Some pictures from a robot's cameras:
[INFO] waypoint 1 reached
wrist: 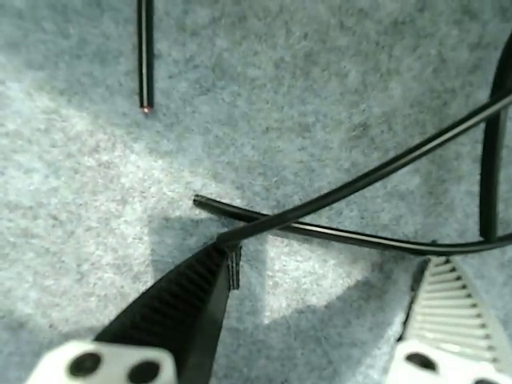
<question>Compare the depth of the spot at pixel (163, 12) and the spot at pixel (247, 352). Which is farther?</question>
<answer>The spot at pixel (247, 352).</answer>
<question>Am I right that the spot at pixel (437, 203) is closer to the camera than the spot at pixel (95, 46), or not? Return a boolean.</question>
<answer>False</answer>
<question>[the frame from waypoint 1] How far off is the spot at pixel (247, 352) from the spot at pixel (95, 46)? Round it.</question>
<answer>11 centimeters.</answer>
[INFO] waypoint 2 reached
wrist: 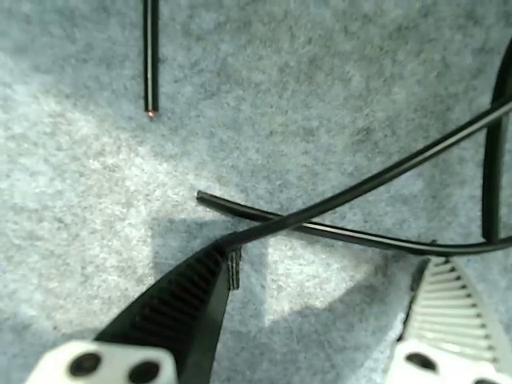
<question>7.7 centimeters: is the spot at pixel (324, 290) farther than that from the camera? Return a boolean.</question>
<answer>True</answer>
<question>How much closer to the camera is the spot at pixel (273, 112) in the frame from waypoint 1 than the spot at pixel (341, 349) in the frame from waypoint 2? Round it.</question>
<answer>2 centimeters.</answer>
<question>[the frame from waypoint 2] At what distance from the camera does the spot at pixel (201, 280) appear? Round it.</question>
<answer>10 centimeters.</answer>
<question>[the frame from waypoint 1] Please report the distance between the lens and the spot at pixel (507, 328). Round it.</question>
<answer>14 centimeters.</answer>
